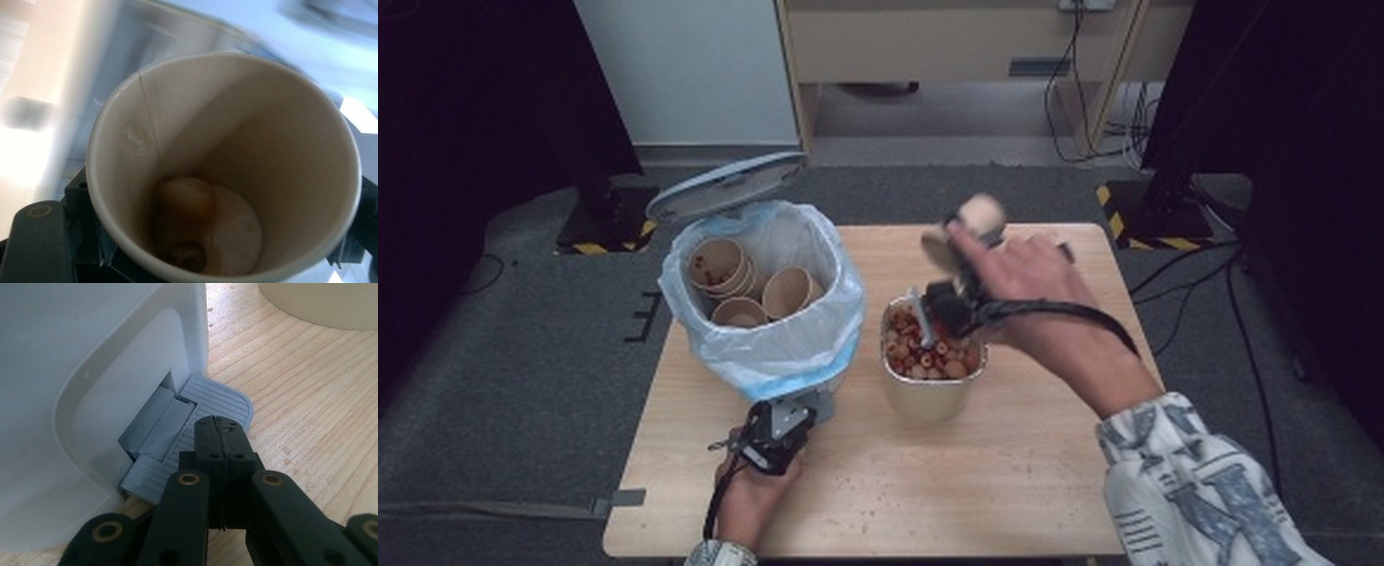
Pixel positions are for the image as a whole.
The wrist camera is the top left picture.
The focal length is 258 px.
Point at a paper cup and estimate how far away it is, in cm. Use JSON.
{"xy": [223, 171], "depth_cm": 15.5}
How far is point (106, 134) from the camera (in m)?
0.08
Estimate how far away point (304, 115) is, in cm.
8.8
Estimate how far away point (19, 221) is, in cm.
6.2
